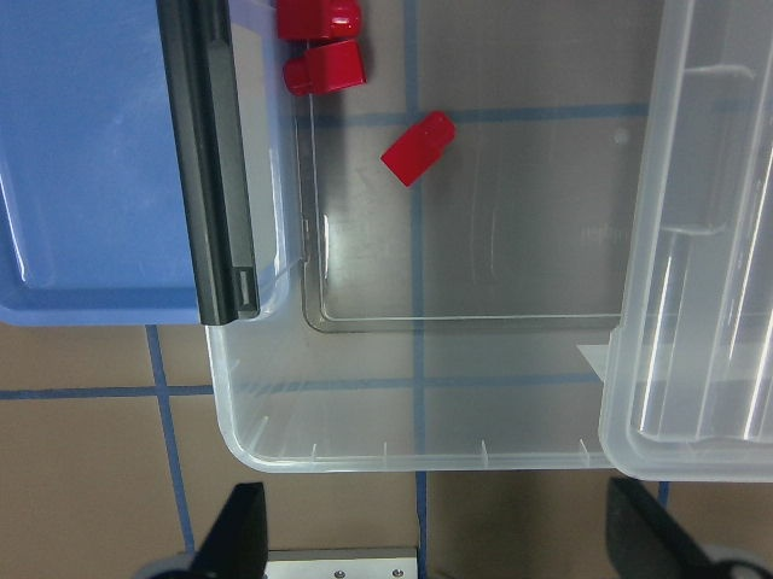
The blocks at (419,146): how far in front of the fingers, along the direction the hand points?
27 cm
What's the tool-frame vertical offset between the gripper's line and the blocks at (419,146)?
14 cm up
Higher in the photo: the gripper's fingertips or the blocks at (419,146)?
the blocks at (419,146)
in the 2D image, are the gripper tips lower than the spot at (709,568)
no
